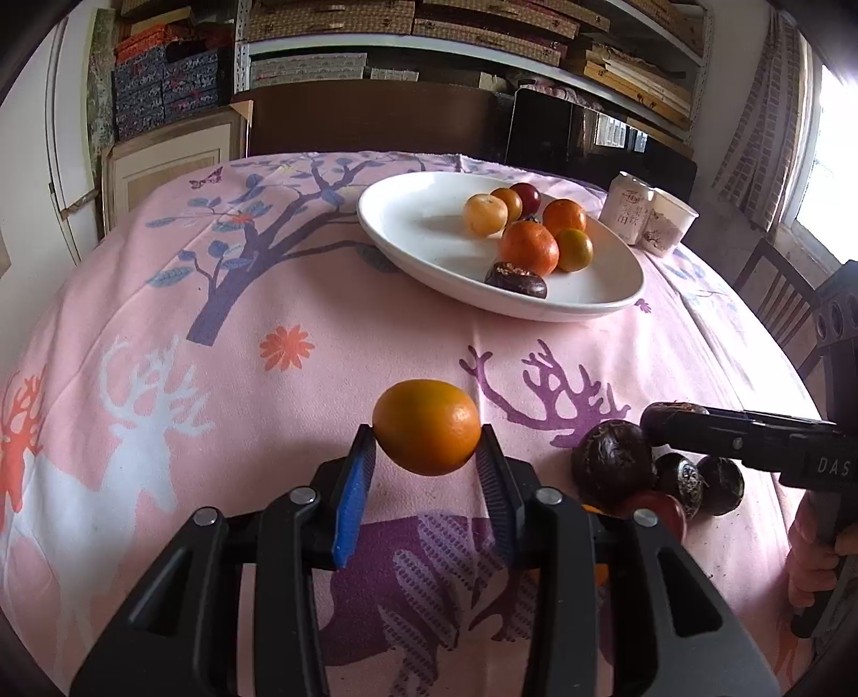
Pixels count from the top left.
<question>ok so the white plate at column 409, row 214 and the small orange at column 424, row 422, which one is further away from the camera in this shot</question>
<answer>white plate</answer>
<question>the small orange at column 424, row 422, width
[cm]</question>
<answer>3.7</answer>
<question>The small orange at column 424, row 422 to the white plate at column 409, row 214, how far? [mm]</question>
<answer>244</answer>
